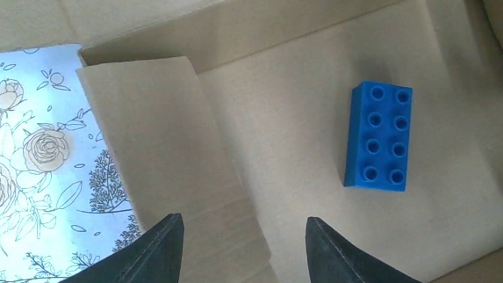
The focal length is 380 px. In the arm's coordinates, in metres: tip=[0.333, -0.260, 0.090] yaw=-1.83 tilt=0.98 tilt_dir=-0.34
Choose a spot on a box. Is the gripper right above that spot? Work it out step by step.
Box: at (233, 47)
Where the gripper would land: (238, 222)
Gap right in the picture ≈ -0.002 m
Gap up in the picture ≈ 0.101 m
Picture right, in the arm's axes = (cos(yaw), sin(yaw)) = (cos(-1.83), sin(-1.83)) = (-0.256, -0.967)
Picture up, in the arm's axes = (-sin(yaw), cos(yaw)) = (0.967, -0.256)
Move = gap right · picture right + gap up · picture up = -0.002 · (-0.256, -0.967) + 0.101 · (0.967, -0.256) = (0.098, -0.024) m
Target = tip + move = (0.333, -0.260) + (0.098, -0.024) = (0.431, -0.284) m
Length of the move = √(0.098² + (-0.024)²) = 0.101 m
Lined up (within 0.02 m)? 0.101 ≥ 0.02, so no
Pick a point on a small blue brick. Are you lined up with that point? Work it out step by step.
Small blue brick: at (380, 100)
Where the gripper would land: (238, 222)
Gap right in the picture ≈ 0.086 m
Gap up in the picture ≈ 0.073 m
Picture right, in the arm's axes = (cos(yaw), sin(yaw)) = (cos(-1.83), sin(-1.83)) = (-0.256, -0.967)
Picture up, in the arm's axes = (-sin(yaw), cos(yaw)) = (0.967, -0.256)
Move = gap right · picture right + gap up · picture up = 0.086 · (-0.256, -0.967) + 0.073 · (0.967, -0.256) = (0.049, -0.102) m
Target = tip + move = (0.333, -0.260) + (0.049, -0.102) = (0.382, -0.362) m
Length of the move = √(0.049² + (-0.102)²) = 0.113 m
Lined up (within 0.02 m)? 0.113 ≥ 0.02, so no
